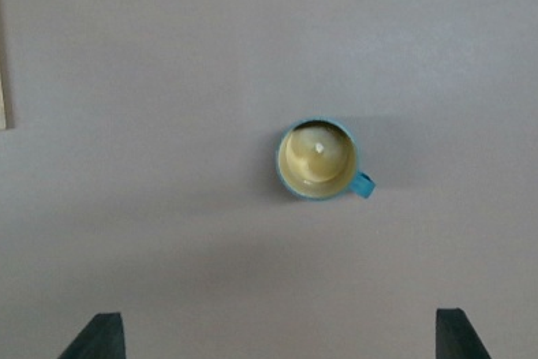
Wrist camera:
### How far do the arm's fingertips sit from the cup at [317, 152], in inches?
17.3 in.

